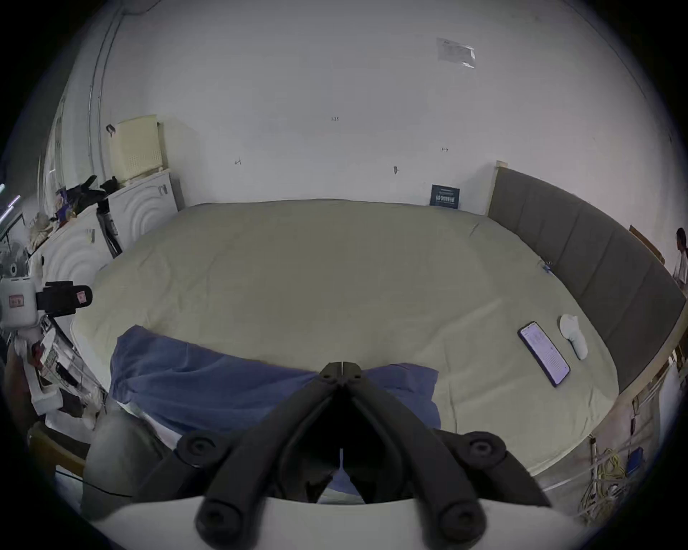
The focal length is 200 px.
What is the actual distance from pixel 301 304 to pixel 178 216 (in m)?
1.234

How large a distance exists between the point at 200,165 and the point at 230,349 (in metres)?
1.457

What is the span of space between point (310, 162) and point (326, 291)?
2.984 feet

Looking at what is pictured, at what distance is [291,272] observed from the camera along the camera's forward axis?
50.7cm

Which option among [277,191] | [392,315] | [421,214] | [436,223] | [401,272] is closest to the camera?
[392,315]

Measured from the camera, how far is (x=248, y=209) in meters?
1.009

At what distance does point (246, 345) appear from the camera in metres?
0.329

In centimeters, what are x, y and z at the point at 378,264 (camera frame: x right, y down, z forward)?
(9.2, -3.1, 54.1)

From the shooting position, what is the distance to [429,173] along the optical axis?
0.986 metres

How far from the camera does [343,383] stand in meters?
0.085

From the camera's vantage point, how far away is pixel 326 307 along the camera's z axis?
410 millimetres

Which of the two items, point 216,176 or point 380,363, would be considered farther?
point 216,176

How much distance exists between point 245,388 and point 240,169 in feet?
4.290

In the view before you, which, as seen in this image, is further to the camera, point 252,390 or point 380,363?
point 380,363

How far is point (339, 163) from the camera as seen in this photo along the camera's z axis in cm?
102.5

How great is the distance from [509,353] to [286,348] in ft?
1.405

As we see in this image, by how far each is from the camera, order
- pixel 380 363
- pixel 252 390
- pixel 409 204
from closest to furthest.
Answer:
pixel 252 390
pixel 380 363
pixel 409 204

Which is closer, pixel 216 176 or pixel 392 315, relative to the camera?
pixel 392 315

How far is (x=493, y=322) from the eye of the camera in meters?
0.359

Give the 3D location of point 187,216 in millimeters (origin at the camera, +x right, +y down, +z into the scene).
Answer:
(-960, -362, 975)

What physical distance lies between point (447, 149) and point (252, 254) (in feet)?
3.601

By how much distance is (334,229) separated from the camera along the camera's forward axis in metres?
0.727

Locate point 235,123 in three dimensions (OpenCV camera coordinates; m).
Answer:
(-0.674, -0.940, 0.910)
